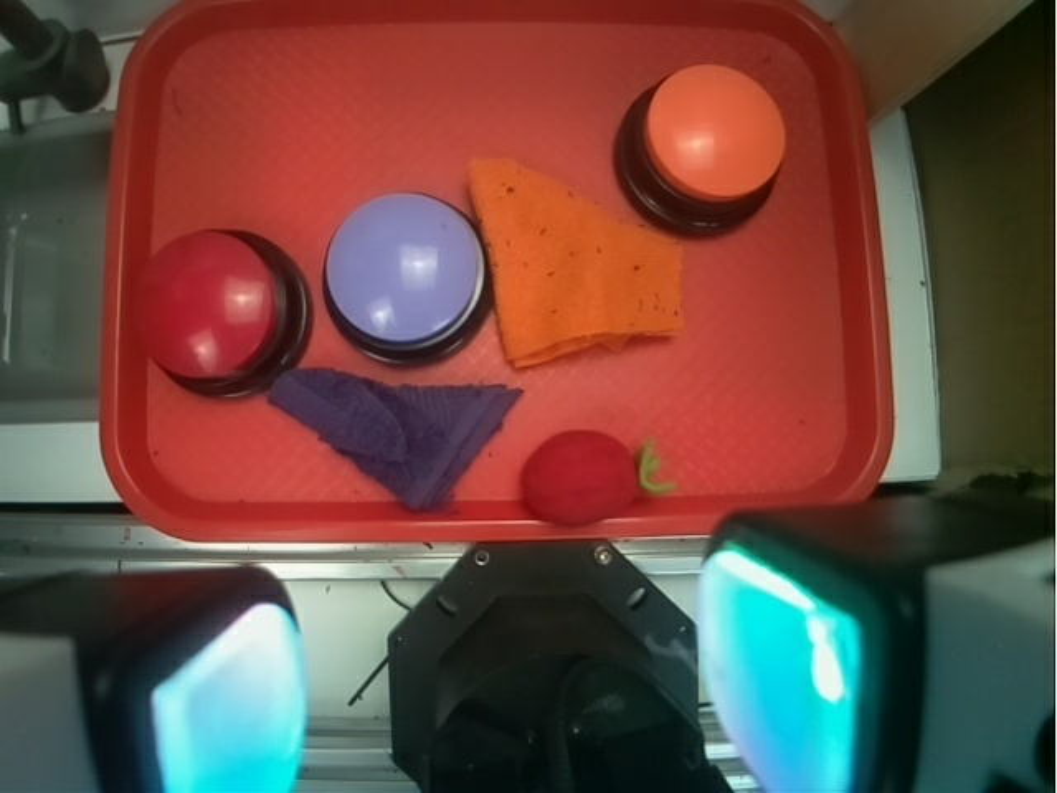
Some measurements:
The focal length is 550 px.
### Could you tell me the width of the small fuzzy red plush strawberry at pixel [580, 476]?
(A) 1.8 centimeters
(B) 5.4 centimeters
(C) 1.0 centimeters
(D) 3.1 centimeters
(B) 5.4 centimeters

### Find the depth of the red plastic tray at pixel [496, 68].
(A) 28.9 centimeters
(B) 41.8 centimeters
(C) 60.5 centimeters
(A) 28.9 centimeters

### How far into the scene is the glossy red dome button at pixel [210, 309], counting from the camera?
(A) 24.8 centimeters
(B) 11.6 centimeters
(A) 24.8 centimeters

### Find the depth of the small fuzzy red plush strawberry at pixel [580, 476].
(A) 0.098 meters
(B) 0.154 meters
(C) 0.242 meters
(C) 0.242 meters

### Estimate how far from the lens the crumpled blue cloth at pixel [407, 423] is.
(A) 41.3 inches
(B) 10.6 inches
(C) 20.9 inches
(B) 10.6 inches

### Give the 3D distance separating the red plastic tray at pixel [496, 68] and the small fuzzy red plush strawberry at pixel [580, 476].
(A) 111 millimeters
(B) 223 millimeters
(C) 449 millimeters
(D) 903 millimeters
(B) 223 millimeters

